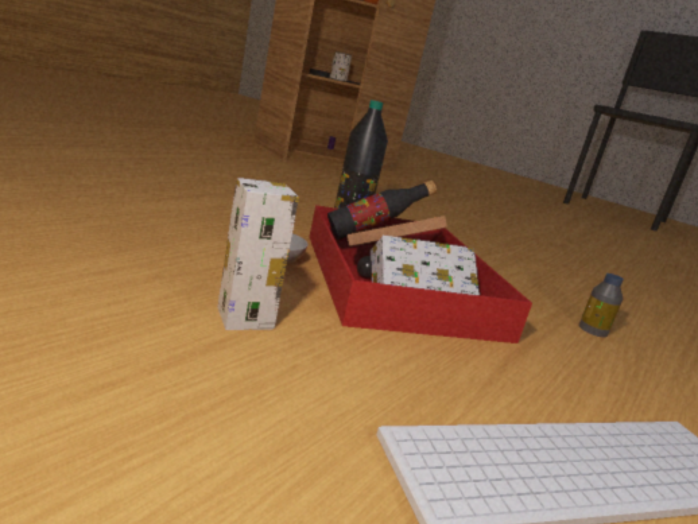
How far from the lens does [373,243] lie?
1166 mm

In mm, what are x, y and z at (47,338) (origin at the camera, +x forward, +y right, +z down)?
(587, -345, 88)

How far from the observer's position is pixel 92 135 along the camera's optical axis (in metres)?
1.632

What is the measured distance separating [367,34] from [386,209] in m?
1.547

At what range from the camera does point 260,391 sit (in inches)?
22.96

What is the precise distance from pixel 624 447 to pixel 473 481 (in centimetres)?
22.6

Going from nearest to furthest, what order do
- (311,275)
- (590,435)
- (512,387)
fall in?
(590,435)
(512,387)
(311,275)

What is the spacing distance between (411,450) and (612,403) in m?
0.375

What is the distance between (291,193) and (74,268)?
0.361m

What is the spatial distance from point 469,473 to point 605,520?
0.447 ft

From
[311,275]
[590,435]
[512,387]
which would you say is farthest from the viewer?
[311,275]

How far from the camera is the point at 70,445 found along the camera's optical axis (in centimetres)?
45.3

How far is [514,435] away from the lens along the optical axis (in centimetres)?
58.1

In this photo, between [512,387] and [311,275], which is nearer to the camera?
[512,387]

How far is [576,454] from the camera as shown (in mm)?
574

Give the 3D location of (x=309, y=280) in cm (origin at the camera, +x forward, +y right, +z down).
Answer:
(90.7, -7.0, 3.3)

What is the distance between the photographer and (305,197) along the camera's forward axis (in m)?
1.467

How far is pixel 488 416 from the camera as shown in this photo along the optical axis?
63.5 cm

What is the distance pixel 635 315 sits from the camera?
111.3cm

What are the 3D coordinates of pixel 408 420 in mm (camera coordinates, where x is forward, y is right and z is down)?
(593, 68, 181)

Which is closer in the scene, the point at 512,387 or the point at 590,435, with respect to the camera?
the point at 590,435

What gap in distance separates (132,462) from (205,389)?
0.123 m

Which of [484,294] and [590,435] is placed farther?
[484,294]
